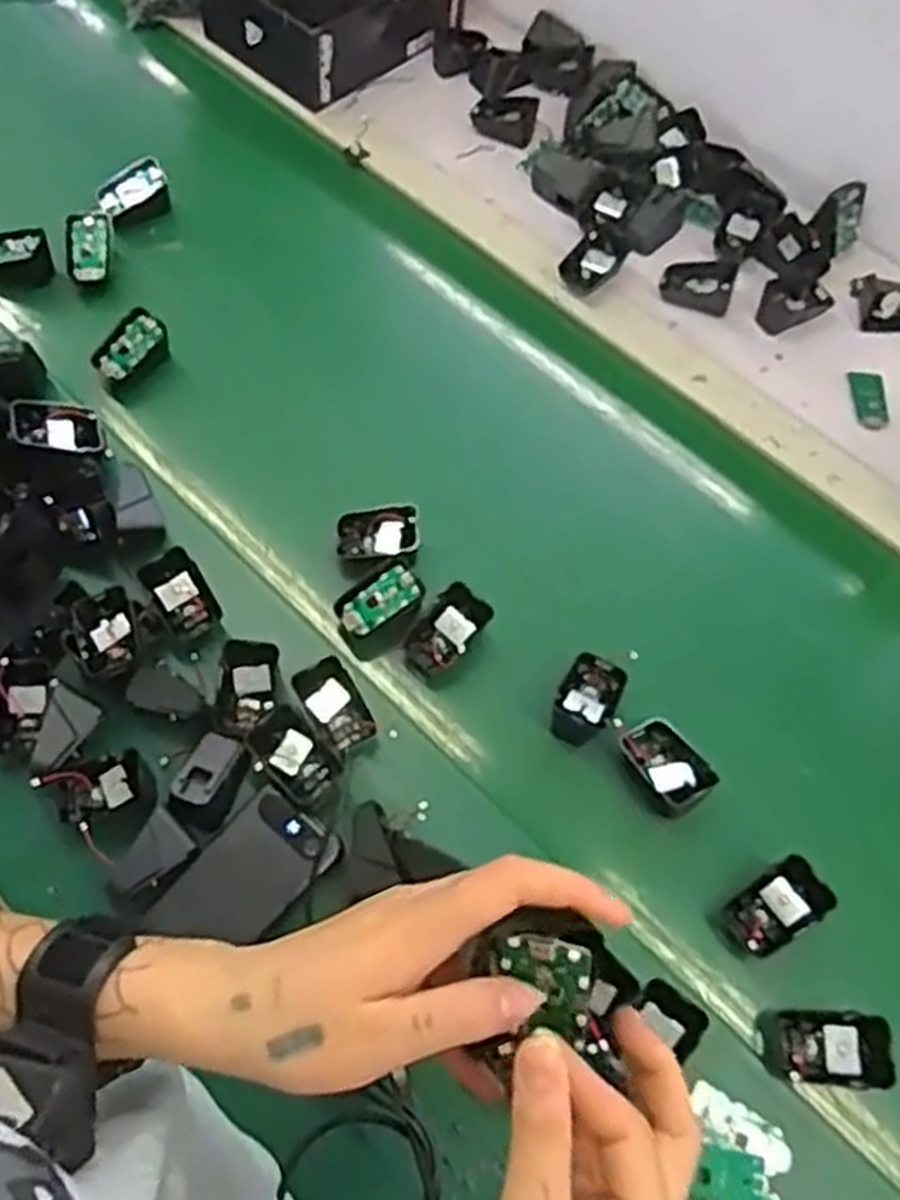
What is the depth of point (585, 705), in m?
0.726
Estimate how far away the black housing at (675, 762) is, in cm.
70.6
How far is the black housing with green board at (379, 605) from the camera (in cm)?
76.5
